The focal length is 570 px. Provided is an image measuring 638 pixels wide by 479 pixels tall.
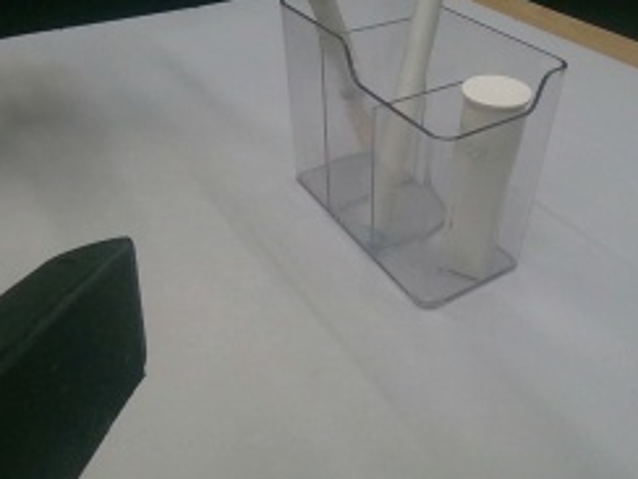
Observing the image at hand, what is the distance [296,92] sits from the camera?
0.932ft

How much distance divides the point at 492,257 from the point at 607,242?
2.88 inches

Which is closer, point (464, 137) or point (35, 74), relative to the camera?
point (464, 137)

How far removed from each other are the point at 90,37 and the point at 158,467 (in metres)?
0.426

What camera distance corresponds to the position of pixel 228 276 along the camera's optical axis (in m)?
0.269

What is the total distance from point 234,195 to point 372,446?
6.59 inches

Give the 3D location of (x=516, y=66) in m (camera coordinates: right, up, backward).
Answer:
(0.080, 0.070, -0.225)

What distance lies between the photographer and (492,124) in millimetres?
217

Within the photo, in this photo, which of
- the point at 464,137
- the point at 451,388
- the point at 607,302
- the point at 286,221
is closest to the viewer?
the point at 464,137

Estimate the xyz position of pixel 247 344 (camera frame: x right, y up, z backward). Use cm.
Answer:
(-2.9, -4.3, -23.7)

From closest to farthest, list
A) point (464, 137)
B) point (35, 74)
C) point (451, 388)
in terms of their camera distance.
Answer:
point (464, 137) < point (451, 388) < point (35, 74)

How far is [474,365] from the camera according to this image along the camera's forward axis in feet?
0.740

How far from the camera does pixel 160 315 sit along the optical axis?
0.252 meters

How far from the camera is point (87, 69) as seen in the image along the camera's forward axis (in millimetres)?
454

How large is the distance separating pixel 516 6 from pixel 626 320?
47.3 cm

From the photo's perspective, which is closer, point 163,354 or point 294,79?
point 163,354

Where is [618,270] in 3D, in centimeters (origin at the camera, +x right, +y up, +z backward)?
(14.2, -1.5, -26.3)

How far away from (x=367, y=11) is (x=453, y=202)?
5.12 inches

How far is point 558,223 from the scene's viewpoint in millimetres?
292

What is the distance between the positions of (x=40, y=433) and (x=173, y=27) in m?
0.515

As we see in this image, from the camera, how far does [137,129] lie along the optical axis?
0.379 meters

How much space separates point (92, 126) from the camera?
38.3 cm

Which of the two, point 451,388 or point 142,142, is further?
point 142,142
